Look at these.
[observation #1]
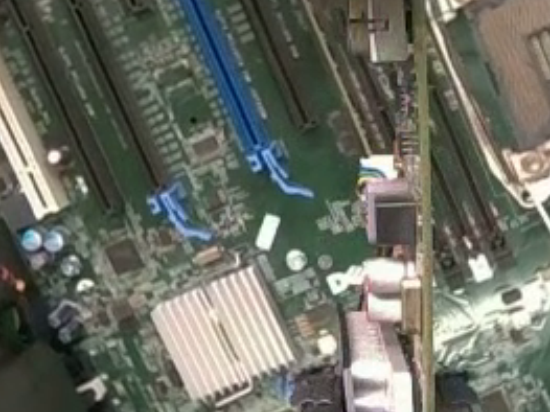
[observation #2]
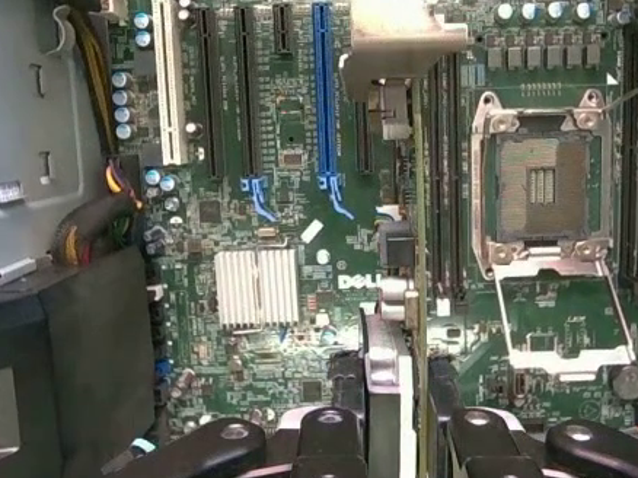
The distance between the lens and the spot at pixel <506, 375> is 32.5 cm.
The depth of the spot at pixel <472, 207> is 30.8 cm.
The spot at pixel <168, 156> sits 30.1 cm from the camera.
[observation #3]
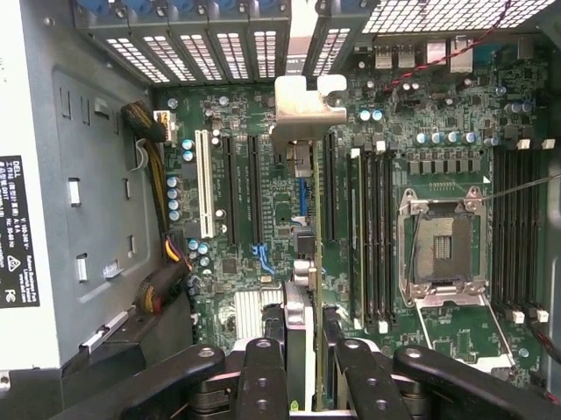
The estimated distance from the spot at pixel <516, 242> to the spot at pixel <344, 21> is 24.0 cm.
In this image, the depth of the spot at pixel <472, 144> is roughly 28.6 cm.
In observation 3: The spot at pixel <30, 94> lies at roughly 14.0 cm from the camera.
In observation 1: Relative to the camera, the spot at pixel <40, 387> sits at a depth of 29.3 cm.
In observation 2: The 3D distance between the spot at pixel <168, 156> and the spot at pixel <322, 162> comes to 8.0 cm.
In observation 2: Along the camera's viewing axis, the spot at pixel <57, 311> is 22.4 cm out.
